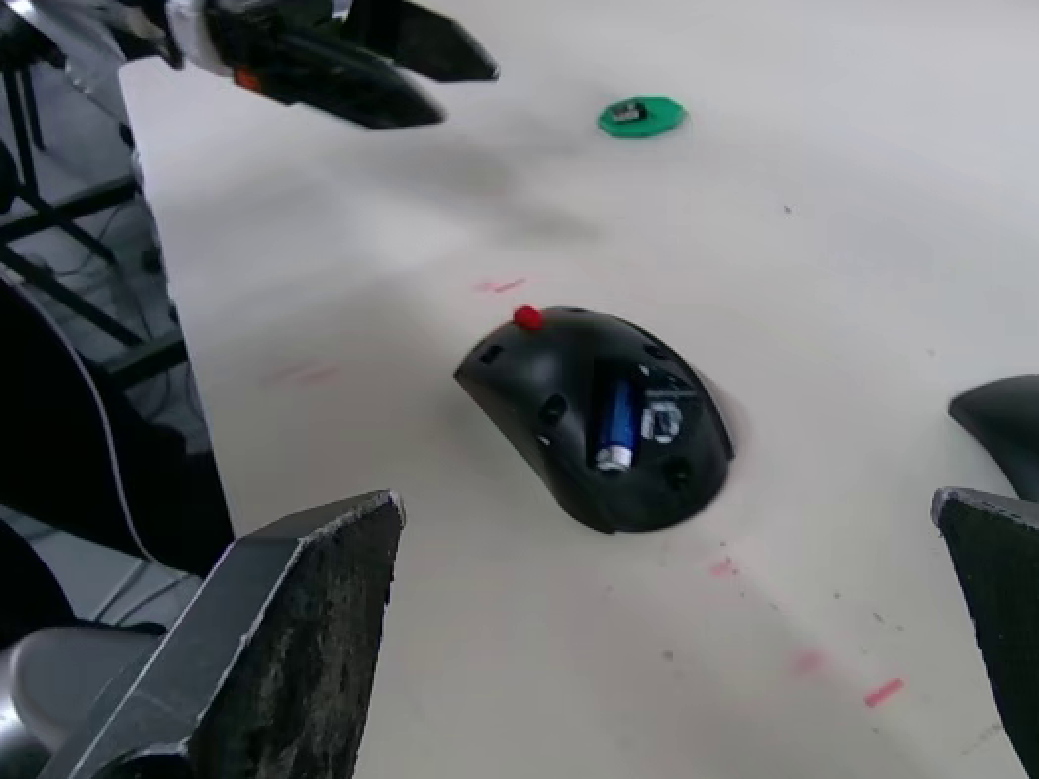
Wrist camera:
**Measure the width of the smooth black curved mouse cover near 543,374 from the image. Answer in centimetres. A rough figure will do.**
6 centimetres.

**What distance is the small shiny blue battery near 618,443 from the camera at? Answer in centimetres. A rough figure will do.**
23 centimetres.

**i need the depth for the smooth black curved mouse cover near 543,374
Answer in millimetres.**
250 millimetres.

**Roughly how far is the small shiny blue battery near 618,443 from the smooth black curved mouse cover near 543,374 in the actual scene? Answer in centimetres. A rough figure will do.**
4 centimetres.

